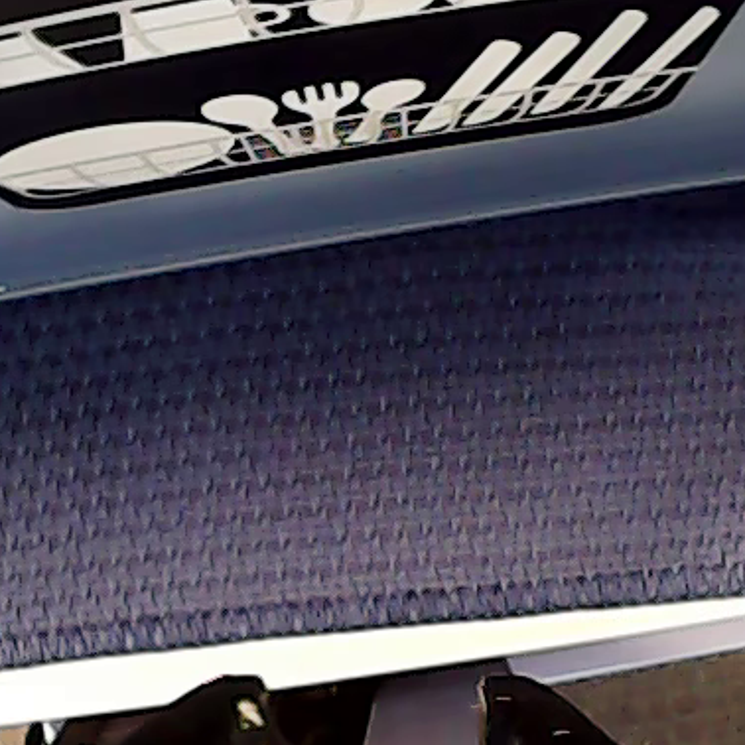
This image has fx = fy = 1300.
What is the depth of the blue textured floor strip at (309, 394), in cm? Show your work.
Actual size: about 8.4 cm
Endpoints: (292, 254), (339, 630)
Apparent size = sqrt((339 - 292)^2 + (630 - 254)^2) = 379 px
Depth = focal length * actual size / apparent size = 1300 * 8.4 / 379 = 28.8 cm
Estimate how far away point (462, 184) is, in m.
0.252
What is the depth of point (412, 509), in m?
0.288
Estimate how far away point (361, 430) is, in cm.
28.6
